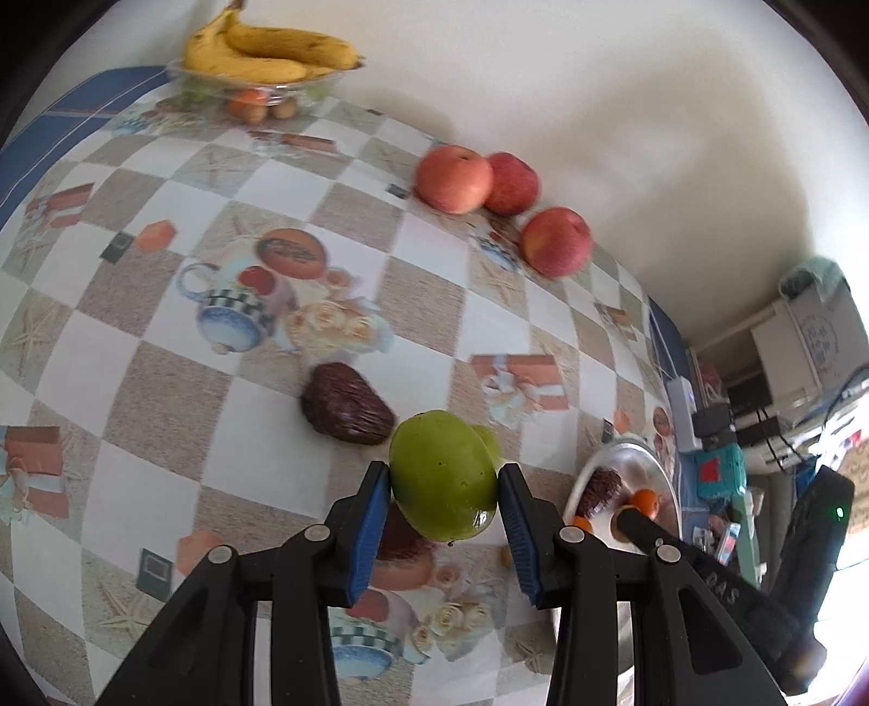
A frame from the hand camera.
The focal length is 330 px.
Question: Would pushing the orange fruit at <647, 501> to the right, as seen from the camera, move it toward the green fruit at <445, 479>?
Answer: No

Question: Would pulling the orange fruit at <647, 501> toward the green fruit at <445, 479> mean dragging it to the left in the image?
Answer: Yes

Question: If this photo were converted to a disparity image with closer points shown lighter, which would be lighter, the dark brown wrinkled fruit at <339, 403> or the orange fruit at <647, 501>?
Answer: The dark brown wrinkled fruit

